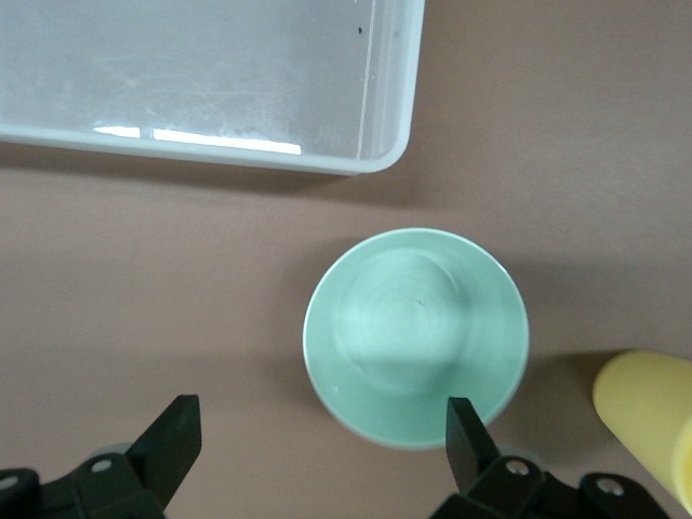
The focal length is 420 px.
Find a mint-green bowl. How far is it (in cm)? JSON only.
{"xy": [416, 323], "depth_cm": 27.0}
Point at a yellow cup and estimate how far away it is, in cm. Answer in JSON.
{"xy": [642, 388], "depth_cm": 23.3}
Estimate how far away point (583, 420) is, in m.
0.28
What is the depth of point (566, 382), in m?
0.28
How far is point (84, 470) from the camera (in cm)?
10.3
